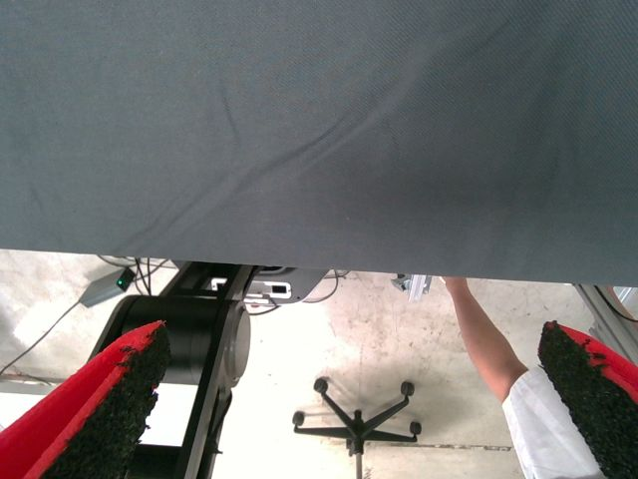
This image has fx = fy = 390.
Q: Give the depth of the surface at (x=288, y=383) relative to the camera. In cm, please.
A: 177 centimeters
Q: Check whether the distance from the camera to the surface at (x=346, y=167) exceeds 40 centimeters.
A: No
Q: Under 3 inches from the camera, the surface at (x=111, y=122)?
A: No
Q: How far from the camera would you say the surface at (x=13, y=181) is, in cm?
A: 21 centimeters
